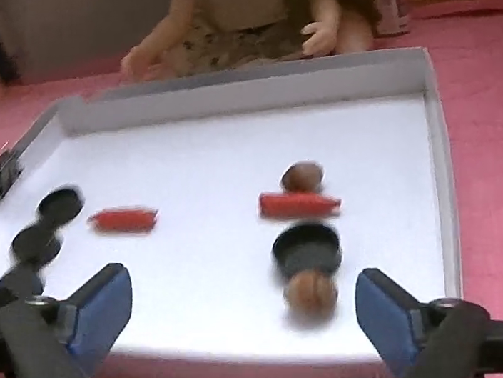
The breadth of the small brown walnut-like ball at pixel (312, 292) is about 2.3cm.
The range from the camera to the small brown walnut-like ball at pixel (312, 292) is 22.7cm.
